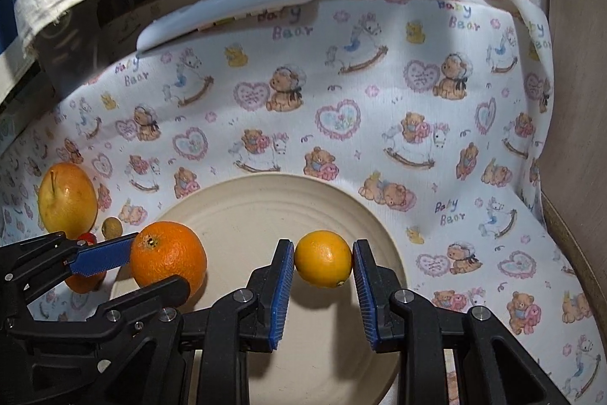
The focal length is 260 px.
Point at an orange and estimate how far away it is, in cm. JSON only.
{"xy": [324, 261], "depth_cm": 11.1}
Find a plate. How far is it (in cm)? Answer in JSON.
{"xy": [324, 379], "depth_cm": 10.3}
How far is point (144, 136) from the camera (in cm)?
19.5
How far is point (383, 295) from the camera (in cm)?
8.0
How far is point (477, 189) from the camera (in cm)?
21.6
